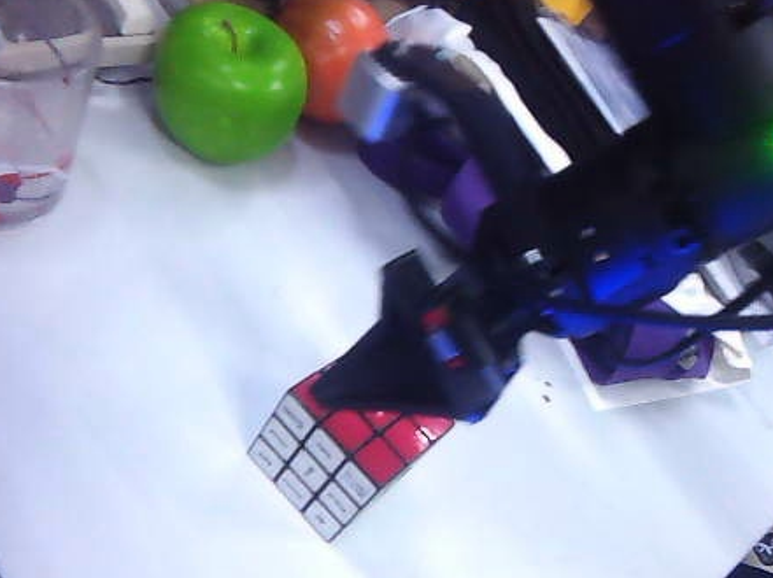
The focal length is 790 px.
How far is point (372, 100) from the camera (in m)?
0.27
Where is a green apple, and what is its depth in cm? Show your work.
Position in the image: (230, 70)
Endpoints: (155, 82), (305, 82)
Span in pixels = 305 - 155 = 150 px
True span: about 7.8 cm
Depth = focal length * true span / span in pixels = 790 * 7.8 / 150 = 41.1 cm
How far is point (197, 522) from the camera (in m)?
0.34
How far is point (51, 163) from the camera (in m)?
0.35
